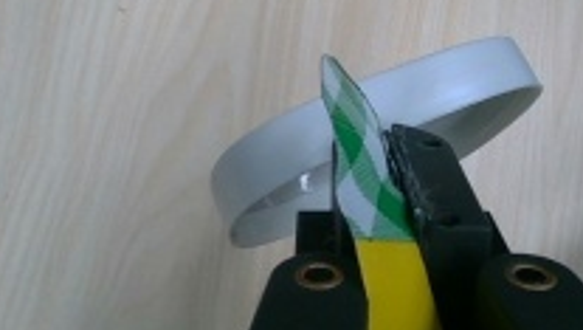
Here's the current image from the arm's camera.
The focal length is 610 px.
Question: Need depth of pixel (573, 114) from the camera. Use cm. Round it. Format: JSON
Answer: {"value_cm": 31}

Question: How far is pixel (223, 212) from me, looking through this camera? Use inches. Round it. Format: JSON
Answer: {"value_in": 4}

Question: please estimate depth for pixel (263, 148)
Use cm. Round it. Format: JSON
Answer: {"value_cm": 9}

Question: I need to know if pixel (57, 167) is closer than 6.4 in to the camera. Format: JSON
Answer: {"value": false}

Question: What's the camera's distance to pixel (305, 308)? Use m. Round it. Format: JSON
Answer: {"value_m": 0.07}

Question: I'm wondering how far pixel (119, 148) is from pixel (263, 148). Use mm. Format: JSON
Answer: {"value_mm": 206}

